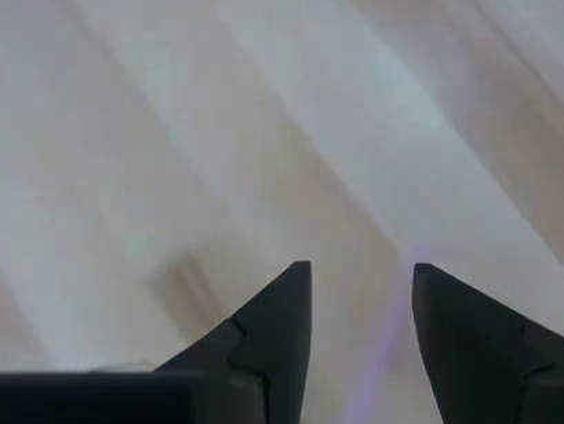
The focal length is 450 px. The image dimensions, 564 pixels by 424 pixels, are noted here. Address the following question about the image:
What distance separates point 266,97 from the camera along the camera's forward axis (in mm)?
182

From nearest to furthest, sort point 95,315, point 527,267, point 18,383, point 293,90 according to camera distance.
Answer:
point 18,383
point 527,267
point 293,90
point 95,315

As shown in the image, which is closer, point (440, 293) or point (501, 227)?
point (440, 293)

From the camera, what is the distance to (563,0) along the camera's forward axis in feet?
0.505

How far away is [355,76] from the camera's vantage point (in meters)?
0.173

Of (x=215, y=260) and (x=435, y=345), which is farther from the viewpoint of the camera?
(x=215, y=260)

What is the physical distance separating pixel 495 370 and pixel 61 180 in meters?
0.194

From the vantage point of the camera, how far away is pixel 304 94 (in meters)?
0.178

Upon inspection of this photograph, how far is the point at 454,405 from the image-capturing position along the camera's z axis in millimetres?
80

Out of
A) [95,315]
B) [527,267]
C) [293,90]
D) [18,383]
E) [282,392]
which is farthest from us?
[95,315]

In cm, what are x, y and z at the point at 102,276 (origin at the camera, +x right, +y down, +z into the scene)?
(-7.6, 2.8, 20.0)

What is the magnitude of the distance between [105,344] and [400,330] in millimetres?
124

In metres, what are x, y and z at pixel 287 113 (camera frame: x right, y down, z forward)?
(0.003, -0.039, 0.180)

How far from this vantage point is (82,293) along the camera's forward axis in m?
0.202

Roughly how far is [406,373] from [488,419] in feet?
0.346

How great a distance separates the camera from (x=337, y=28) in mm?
175

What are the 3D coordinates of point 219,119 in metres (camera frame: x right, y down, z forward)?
(-0.025, -0.038, 0.187)

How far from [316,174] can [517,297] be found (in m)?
0.088

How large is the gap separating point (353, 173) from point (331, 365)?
0.246 feet

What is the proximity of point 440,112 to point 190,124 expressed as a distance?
0.101 m

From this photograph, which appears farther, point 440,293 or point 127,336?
point 127,336

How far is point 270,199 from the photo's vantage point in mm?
182

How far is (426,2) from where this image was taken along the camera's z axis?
0.166m
